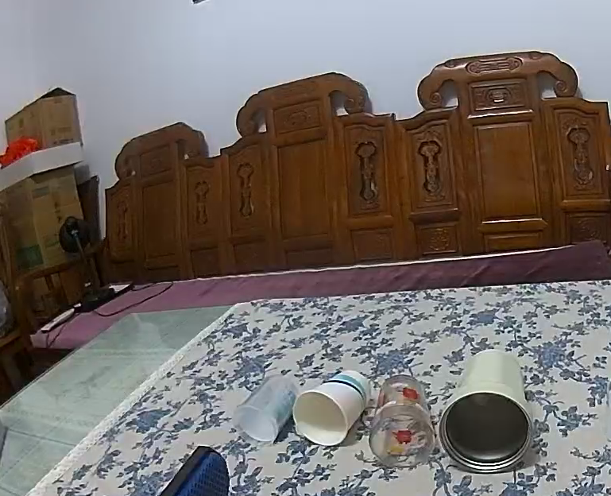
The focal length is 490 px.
viewer distance to the tumbler at (489, 412): 44 centimetres
farthest of the spot at pixel (388, 64) and the spot at pixel (356, 345): the spot at pixel (388, 64)
the spot at pixel (131, 163) distance from viewpoint: 217 centimetres
camera range to the spot at pixel (312, 264): 179 centimetres
Euclidean distance the spot at pixel (553, 203) to the tumbler at (489, 412): 118 centimetres
